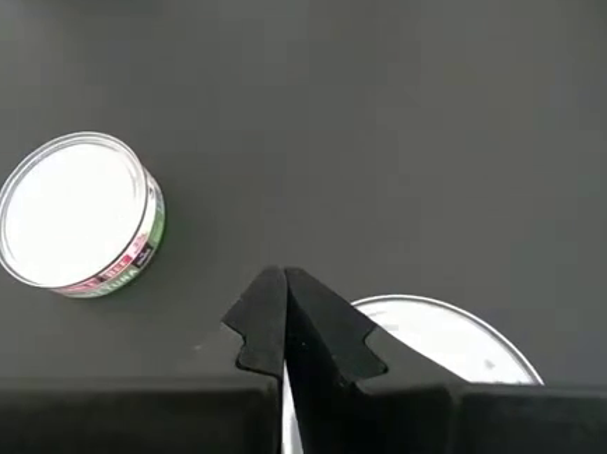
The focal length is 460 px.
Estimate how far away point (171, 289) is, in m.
0.24
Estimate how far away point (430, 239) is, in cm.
22.0
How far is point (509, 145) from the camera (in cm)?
23.1
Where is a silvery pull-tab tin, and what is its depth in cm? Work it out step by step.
Position in the image: (79, 208)
Opposite edges: (18, 279), (137, 160)
Apparent size = √((137 − 18)² + (279 − 160)²) = 168 px
Physical size ≈ 8.1 cm
Depth = focal length × physical size / apparent size = 460 × 8.1 / 168 = 22.2 cm
